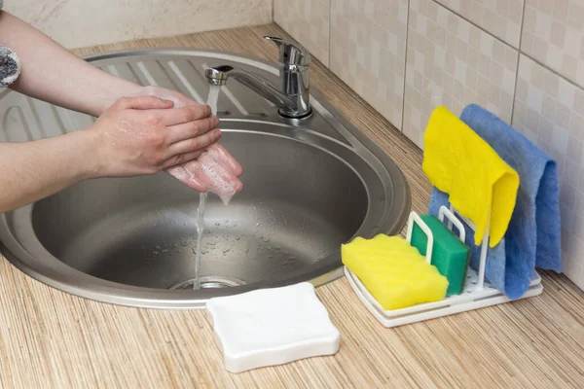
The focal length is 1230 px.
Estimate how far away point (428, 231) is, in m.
1.205
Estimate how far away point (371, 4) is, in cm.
158.8
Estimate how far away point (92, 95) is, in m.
1.475
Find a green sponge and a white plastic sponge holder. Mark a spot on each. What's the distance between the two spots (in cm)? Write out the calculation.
Green sponge: pixel (444, 253), depth ~ 118.7 cm
White plastic sponge holder: pixel (453, 302), depth ~ 120.3 cm
Offset in the image plane ~ 5.1 cm
Depth offset = 120.3 - 118.7 = 1.6 cm
Distance = sqrt(offset in the image plane**2 + depth offset**2) = sqrt(5.1**2 + 1.6**2) = 5.3 cm
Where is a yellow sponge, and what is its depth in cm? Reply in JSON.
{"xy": [393, 271], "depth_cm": 119.8}
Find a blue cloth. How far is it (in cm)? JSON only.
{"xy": [527, 213], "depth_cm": 117.2}
